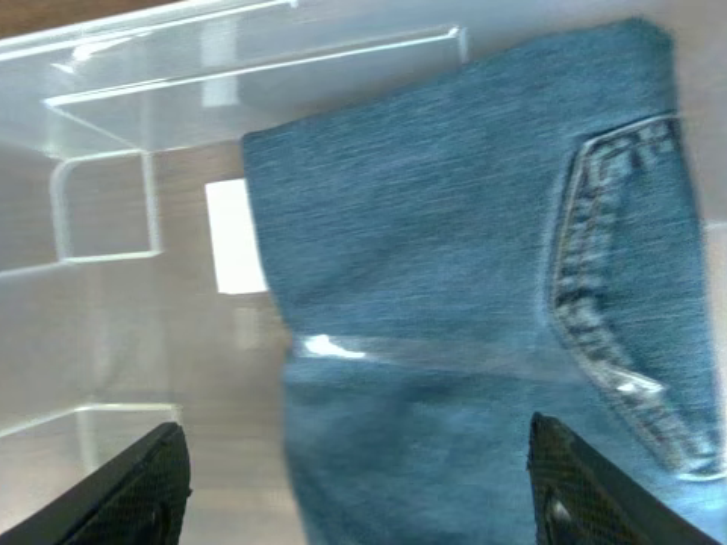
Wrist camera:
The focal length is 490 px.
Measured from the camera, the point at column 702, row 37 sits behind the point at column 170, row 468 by 0.176 m.
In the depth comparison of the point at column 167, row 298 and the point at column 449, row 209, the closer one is the point at column 449, row 209.
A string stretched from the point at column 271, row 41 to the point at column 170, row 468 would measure 0.169 m.
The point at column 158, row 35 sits 0.176 m from the camera.
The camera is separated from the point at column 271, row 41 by 0.195 m.
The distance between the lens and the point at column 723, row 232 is 0.267 m.
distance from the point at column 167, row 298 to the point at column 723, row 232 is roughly 0.328 m
